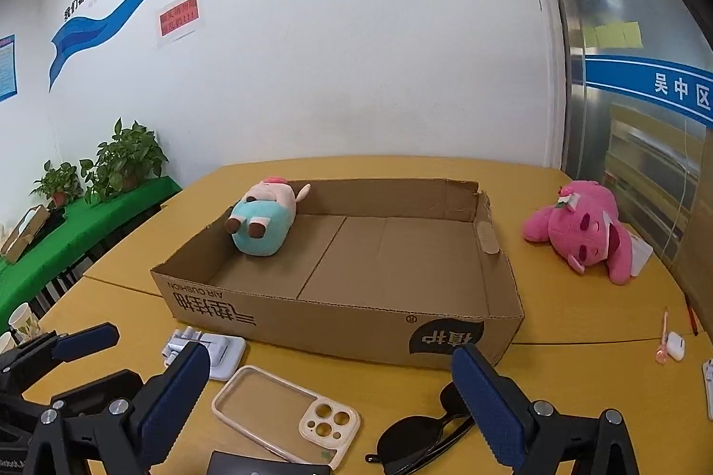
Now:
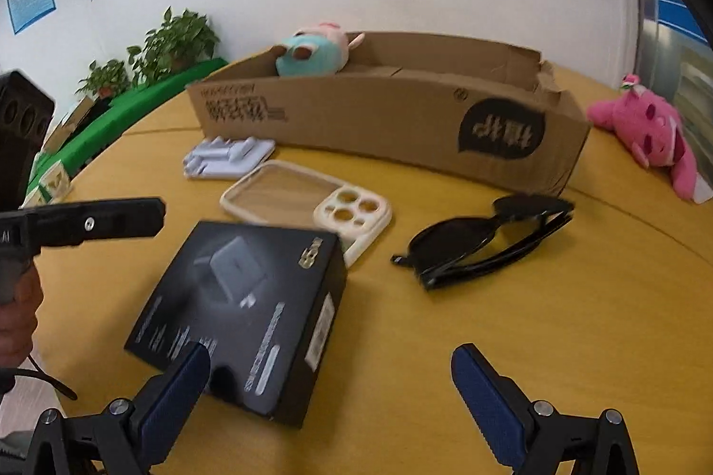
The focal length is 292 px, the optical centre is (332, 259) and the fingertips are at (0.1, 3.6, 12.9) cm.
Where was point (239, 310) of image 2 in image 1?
out of view
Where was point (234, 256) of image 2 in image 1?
out of view
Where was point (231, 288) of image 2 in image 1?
out of view
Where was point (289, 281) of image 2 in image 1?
out of view
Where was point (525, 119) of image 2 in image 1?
[466, 329]
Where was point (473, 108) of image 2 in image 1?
[421, 327]
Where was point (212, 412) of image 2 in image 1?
out of view
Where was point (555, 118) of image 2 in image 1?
[492, 322]
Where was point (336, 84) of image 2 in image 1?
[300, 306]
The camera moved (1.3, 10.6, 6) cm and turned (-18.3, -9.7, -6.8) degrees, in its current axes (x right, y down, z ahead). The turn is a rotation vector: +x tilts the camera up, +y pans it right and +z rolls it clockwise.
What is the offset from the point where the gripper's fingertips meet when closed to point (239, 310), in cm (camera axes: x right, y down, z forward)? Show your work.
Same point in image 1: out of view, so can't triangulate
Estimated depth ≈ 13.2 cm
Right of the camera ≈ -4.4 cm
Down from the camera ≈ 2.4 cm
Offset = (right, down, depth) − fingertips = (-4.4, 2.4, 13.2) − (0.1, 3.6, 12.9) = (-4.5, -1.2, 0.3) cm
If I closed now, would that point be between the fingertips? maybe
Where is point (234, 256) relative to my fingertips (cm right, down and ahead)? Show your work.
Same point in image 1: out of view, so can't triangulate
Estimated depth ≈ 15.2 cm
Right of the camera ≈ -5.3 cm
Down from the camera ≈ -0.2 cm
Offset = (right, down, depth) − fingertips = (-5.3, -0.2, 15.2) − (0.1, 3.6, 12.9) = (-5.4, -3.8, 2.3) cm
If I closed now, would that point be between the fingertips? no
